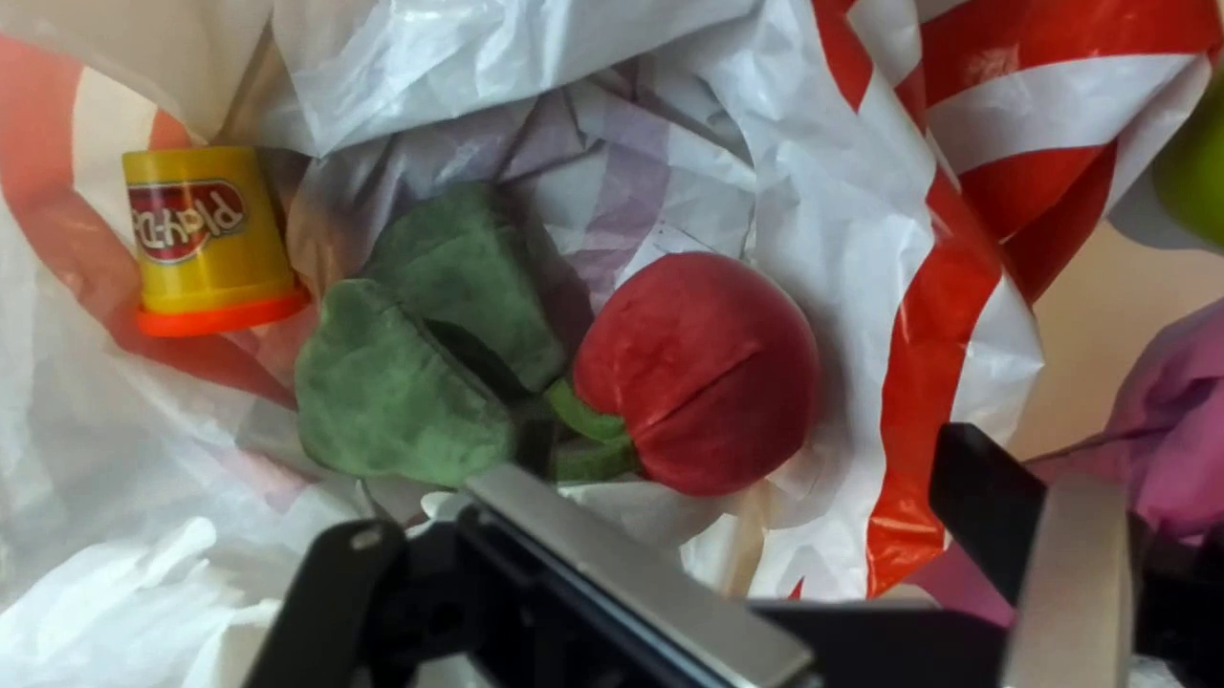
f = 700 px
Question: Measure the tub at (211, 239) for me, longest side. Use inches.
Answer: 2.2 in.

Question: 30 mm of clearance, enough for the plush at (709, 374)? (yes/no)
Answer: No.

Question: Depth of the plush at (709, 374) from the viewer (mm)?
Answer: 205 mm.

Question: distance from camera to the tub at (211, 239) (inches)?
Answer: 8.5 in.

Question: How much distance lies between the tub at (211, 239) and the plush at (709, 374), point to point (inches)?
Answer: 6.2 in.

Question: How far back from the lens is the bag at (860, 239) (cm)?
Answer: 21.1 cm.

